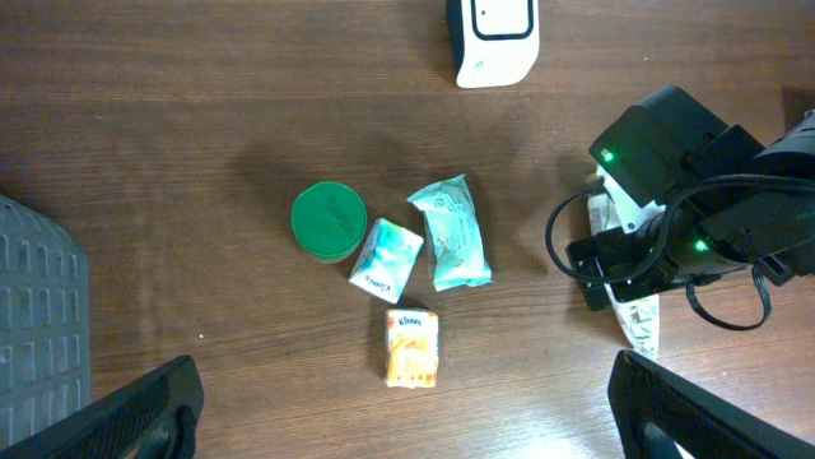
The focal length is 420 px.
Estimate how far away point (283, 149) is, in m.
0.447
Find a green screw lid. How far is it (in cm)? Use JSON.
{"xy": [329, 216], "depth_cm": 36.2}
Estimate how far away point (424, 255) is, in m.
0.460
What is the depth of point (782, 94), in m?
0.605
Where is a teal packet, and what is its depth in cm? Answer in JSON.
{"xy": [442, 199], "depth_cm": 42.5}
